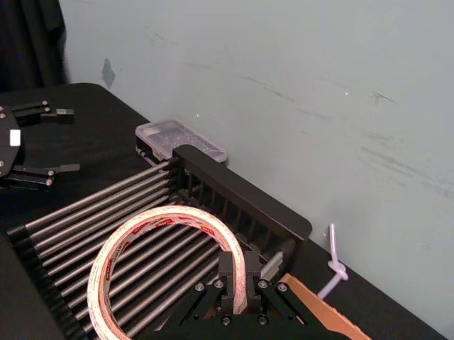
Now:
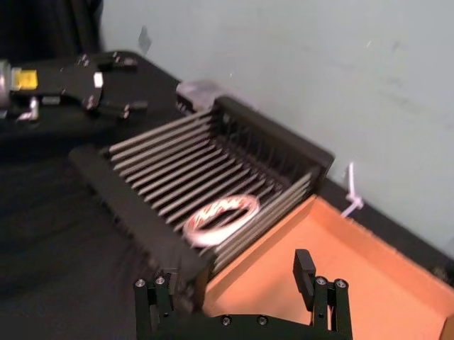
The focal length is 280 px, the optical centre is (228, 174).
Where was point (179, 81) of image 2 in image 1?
[144, 120]
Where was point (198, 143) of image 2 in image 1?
[154, 200]
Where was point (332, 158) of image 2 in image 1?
[308, 230]
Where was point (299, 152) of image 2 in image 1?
[269, 220]
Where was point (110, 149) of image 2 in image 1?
[28, 225]
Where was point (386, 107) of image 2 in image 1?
[370, 164]
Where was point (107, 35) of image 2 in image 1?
[71, 67]
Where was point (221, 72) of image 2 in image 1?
[187, 112]
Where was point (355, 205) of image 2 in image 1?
[339, 276]
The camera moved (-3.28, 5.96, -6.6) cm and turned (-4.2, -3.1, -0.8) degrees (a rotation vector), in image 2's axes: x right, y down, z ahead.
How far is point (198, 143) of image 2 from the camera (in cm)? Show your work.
Match in image 1: (154, 200)
Lens distortion: small
Corrected for the turn = (154, 200) rotated by (4.2, 3.1, 0.8) degrees = (170, 178)
Shift in y = 178 - 143 = 35 px
Pixels from centre = 178 - 174 = 4 px
Depth = (focal length × move down - pixels from centre × move ahead) / shift = (280 × 5.96 - 4 × (-6.6)) / 35 = (1668.8 - (-26.4)) / 35 = 1695.2 / 35 = 48.4 cm
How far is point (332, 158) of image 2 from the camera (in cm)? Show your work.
Match in image 1: (308, 230)
Lens distortion: small
Corrected for the turn = (308, 230) rotated by (4.2, 3.1, 0.8) degrees = (323, 211)
Shift in y = 211 - 158 = 53 px
Pixels from centre = 211 - 174 = 37 px
Depth = (focal length × move down - pixels from centre × move ahead) / shift = (280 × 5.96 - 37 × (-6.6)) / 53 = (1668.8 - (-244.2)) / 53 = 1913 / 53 = 36.1 cm
